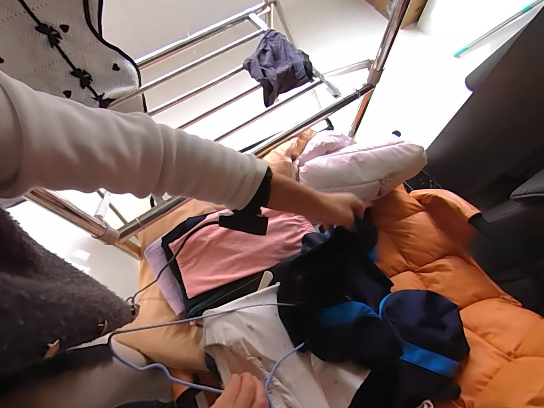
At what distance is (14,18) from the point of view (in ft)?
2.40

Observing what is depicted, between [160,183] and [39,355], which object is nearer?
[39,355]

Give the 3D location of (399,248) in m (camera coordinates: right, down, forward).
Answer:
(0.398, 0.140, 0.878)

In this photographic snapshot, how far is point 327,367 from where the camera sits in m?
0.53

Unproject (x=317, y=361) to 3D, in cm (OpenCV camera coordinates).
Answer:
(8.8, 30.3, 54.0)

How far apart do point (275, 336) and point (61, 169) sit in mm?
390

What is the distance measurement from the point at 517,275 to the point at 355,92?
0.86 m

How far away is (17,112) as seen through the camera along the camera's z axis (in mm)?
190

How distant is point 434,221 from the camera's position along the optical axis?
0.96 metres

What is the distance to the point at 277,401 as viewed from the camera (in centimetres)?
39.2

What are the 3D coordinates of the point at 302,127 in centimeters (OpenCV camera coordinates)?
(9.8, -24.4, 90.1)

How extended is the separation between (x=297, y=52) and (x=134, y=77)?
0.59 m

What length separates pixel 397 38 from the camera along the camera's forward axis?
200.6cm

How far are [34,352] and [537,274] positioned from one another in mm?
1307

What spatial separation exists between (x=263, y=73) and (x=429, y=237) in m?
0.78

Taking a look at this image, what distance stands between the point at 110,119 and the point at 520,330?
0.92 meters

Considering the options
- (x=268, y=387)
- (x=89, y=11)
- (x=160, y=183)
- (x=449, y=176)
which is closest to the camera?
(x=160, y=183)

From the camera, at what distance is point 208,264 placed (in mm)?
682

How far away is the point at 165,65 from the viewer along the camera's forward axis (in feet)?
3.51

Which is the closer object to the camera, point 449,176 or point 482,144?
point 482,144

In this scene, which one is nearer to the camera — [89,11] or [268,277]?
[268,277]

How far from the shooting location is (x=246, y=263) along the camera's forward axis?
0.66m

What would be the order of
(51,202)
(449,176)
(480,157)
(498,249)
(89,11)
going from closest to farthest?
(51,202)
(89,11)
(498,249)
(480,157)
(449,176)
